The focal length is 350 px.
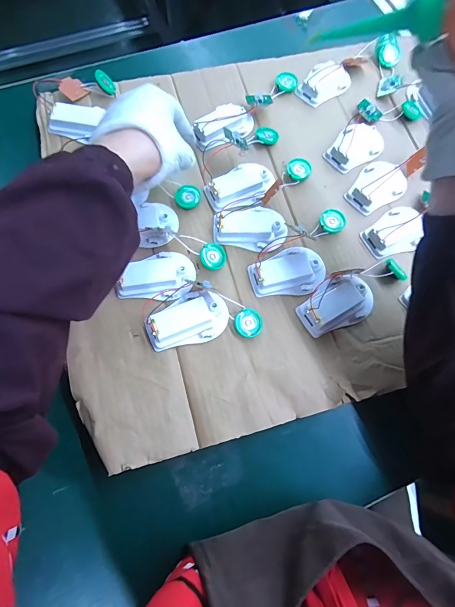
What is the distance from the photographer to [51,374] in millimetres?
232

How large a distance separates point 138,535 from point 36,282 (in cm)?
23.1

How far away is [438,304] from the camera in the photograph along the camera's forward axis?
0.248 metres

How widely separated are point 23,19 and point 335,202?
1699 millimetres

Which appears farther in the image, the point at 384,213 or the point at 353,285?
the point at 384,213

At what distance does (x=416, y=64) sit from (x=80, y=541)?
46.7 centimetres

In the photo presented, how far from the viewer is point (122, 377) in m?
0.320

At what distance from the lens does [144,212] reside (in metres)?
0.370

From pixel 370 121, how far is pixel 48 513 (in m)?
0.549

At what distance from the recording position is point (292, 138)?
428 mm

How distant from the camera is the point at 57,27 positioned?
146.0 centimetres

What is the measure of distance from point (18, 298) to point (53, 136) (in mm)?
299

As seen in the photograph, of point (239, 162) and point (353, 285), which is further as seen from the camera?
point (239, 162)

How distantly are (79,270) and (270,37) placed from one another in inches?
19.16

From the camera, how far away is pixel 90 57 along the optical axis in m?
1.394

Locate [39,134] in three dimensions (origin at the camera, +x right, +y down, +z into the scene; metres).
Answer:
(-0.222, -0.200, 0.409)

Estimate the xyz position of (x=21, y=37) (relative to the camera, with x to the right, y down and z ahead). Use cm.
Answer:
(-83.3, -107.9, 140.4)

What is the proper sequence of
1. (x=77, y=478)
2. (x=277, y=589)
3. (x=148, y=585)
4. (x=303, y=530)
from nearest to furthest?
(x=277, y=589) → (x=303, y=530) → (x=148, y=585) → (x=77, y=478)

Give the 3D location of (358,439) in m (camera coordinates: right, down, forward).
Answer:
(0.120, 0.124, 0.318)

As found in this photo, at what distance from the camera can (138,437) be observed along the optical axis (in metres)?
0.299

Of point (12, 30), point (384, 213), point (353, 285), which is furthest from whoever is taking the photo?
point (12, 30)

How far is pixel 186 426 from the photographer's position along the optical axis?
1.016 ft

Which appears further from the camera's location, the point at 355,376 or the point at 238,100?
the point at 238,100
